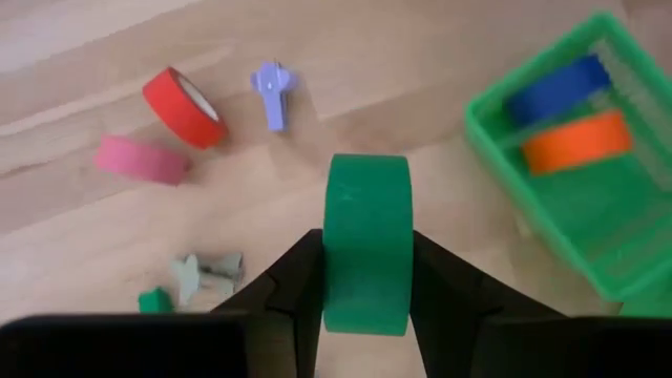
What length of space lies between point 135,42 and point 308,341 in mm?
327

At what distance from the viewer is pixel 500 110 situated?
0.259 metres

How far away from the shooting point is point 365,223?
0.094 metres

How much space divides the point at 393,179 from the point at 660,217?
0.855ft

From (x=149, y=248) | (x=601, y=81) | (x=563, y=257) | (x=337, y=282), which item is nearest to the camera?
(x=337, y=282)

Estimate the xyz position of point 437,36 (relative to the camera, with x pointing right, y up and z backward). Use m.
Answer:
(0.084, 0.126, -0.278)

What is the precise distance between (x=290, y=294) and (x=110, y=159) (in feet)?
0.749

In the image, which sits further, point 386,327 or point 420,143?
point 420,143

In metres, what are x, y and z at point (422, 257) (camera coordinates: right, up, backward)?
(0.022, -0.017, -0.085)

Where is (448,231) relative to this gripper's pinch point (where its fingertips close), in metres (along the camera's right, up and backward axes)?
(0.080, -0.014, -0.160)

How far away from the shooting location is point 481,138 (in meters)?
0.216

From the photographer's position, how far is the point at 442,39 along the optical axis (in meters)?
0.278

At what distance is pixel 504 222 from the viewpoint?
0.266 m

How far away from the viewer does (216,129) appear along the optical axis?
255mm

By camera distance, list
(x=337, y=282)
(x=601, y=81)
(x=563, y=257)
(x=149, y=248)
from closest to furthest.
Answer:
(x=337, y=282) → (x=601, y=81) → (x=563, y=257) → (x=149, y=248)

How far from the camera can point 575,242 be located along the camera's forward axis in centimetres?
25.9

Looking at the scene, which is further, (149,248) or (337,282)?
(149,248)

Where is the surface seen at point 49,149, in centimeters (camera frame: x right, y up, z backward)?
(-25.4, 3.6, -30.1)

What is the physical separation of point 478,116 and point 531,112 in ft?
0.111

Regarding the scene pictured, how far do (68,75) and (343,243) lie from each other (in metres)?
0.341

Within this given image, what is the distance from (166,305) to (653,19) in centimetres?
45.1

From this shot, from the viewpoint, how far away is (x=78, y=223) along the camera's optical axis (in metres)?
0.295

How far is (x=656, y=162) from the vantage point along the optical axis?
0.793ft

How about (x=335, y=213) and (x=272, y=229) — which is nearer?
(x=335, y=213)

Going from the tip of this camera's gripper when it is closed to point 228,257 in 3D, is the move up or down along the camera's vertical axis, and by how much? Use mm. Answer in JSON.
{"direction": "down", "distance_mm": 38}

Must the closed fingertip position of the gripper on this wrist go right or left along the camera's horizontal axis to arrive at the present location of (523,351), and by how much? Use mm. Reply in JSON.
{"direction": "right", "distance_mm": 17}

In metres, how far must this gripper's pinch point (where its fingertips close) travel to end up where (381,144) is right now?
0.179
